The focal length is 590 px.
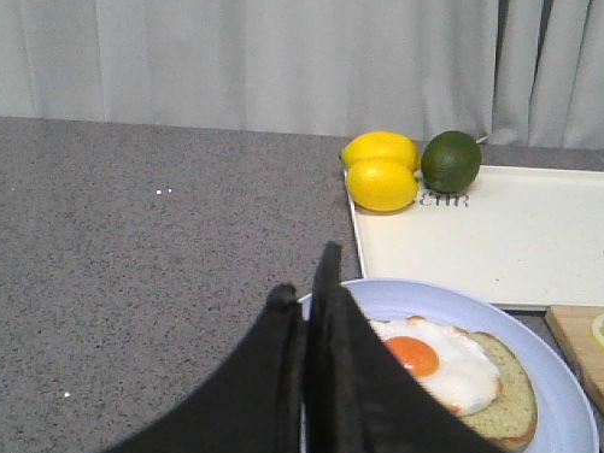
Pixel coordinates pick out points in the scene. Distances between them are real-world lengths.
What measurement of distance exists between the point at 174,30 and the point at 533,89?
0.48m

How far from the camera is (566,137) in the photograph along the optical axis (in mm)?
830

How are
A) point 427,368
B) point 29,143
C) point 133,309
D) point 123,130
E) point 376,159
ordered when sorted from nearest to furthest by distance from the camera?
point 427,368 → point 133,309 → point 376,159 → point 29,143 → point 123,130

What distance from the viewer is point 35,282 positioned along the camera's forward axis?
508mm

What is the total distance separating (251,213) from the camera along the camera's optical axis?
2.039 ft

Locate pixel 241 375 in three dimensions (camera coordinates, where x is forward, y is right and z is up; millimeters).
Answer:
(81, -8, -20)

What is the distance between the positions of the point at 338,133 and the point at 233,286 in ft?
1.19

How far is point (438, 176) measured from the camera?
2.148ft

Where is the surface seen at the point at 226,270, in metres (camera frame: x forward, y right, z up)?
(0.537, -0.068, -0.039)

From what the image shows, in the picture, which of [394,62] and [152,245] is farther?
[394,62]

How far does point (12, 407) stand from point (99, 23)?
1.580 feet

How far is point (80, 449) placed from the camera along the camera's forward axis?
37.9 cm

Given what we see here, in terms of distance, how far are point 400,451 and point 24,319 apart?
0.47 meters

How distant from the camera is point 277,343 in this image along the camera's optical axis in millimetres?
90

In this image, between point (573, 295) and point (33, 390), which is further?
point (573, 295)

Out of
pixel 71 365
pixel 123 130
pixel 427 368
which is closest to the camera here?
pixel 427 368

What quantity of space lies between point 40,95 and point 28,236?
0.28 m

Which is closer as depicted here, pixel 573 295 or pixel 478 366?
pixel 478 366

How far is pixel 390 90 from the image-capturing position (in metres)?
0.78

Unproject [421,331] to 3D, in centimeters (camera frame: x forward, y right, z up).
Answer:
(43.9, 8.8, -7.7)

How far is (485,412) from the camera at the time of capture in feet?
1.27

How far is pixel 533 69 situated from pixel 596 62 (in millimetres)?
82

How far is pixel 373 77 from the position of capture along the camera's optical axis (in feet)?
2.52
